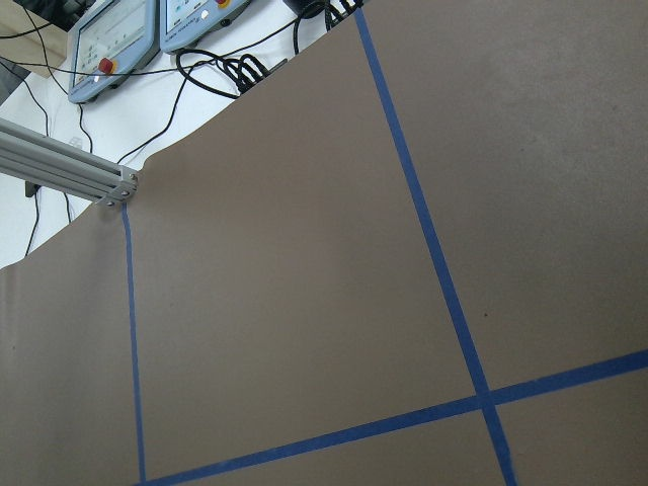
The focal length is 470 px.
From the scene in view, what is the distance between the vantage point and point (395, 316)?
38.9cm

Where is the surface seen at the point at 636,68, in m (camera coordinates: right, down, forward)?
(0.221, -0.123, 0.329)

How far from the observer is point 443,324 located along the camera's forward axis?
0.365 metres

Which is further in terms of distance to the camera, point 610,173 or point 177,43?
point 177,43

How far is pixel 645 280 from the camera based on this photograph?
29.8cm

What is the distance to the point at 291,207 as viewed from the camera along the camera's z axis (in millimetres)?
482

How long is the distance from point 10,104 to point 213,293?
46.41 inches

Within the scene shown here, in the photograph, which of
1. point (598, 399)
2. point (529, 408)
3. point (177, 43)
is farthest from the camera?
point (177, 43)

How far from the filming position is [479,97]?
15.42 inches

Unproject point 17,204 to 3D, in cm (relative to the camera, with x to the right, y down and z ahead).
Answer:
(-74.0, -9.0, 112.4)

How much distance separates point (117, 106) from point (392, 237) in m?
0.772

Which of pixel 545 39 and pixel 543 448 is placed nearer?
pixel 543 448

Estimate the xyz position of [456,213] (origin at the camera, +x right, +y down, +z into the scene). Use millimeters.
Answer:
(107, -23, 380)

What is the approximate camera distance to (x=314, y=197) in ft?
1.534

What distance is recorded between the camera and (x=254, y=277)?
489 millimetres

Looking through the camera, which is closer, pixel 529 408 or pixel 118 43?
pixel 529 408

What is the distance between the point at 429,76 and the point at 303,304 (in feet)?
0.790

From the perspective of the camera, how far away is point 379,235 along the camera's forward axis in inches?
16.37

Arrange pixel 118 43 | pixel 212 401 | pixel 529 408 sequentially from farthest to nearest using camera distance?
pixel 118 43 > pixel 212 401 > pixel 529 408

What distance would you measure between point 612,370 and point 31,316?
0.785m

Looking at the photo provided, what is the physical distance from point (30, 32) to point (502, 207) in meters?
1.185

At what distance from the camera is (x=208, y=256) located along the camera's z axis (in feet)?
1.762

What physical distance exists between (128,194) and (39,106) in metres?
0.748
